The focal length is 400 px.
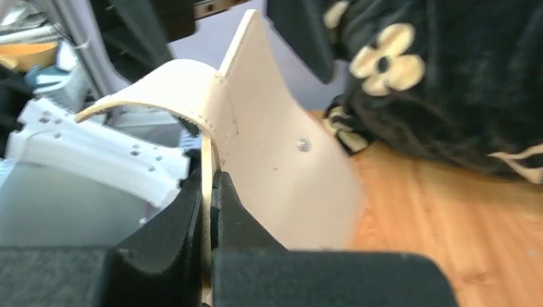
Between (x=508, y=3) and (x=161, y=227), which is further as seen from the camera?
(x=508, y=3)

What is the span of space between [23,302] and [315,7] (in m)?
0.206

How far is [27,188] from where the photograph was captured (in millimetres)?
695

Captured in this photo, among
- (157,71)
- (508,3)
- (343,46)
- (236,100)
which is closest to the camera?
(157,71)

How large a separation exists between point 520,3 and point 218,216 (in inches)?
18.49

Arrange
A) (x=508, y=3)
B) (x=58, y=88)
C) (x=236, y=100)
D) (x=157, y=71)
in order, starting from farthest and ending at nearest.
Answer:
(x=58, y=88) > (x=508, y=3) > (x=236, y=100) > (x=157, y=71)

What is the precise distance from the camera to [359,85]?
57.0cm

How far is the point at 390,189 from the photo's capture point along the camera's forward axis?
0.619 m

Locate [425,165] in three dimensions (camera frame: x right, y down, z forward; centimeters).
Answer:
(23.3, 1.7, 64.2)

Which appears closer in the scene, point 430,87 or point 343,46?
point 430,87

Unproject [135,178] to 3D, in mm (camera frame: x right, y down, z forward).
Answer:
(-157, 29, 448)

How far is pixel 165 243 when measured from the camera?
8.0 centimetres

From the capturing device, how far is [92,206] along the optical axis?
652mm

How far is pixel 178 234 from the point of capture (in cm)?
8.6

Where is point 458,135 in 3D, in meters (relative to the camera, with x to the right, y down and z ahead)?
(0.230, -0.023, 0.519)

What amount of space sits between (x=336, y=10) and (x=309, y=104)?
24.1 centimetres

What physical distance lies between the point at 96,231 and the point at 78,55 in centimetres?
32.1

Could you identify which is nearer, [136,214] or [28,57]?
[136,214]

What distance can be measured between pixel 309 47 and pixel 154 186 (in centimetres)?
29.7

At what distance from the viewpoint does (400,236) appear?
565 millimetres

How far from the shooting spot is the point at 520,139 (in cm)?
49.0

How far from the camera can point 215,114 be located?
0.131m

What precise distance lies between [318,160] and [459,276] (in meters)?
0.388
